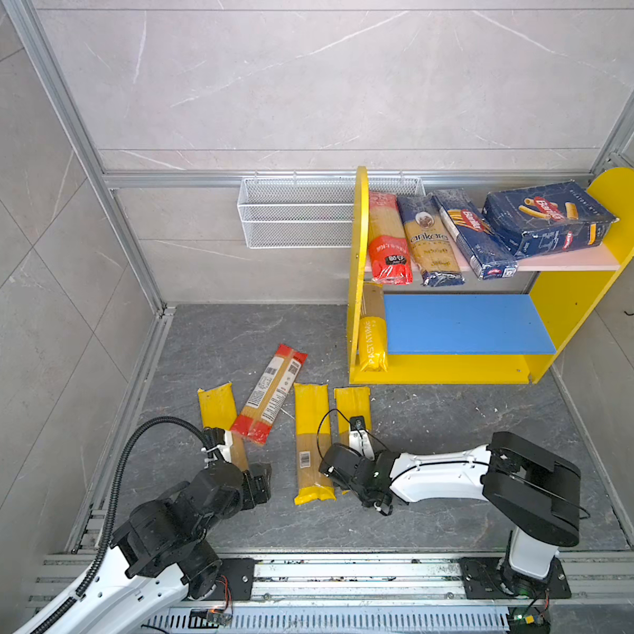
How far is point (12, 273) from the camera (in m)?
0.69
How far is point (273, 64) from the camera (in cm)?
75.9
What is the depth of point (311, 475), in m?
0.85
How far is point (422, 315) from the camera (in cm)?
99.9
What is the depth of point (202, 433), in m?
0.64
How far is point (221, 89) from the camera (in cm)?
79.2
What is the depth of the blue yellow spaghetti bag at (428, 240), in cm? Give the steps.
Endpoints: (409, 246), (448, 233)
Physical size ≈ 8.2 cm
Size in pixels = √((448 − 409)² + (246 − 233)²) = 41 px
Focal length ≈ 390 px
Depth = focal length × physical size / size in pixels = 390 × 8.2 / 41 = 78.0 cm
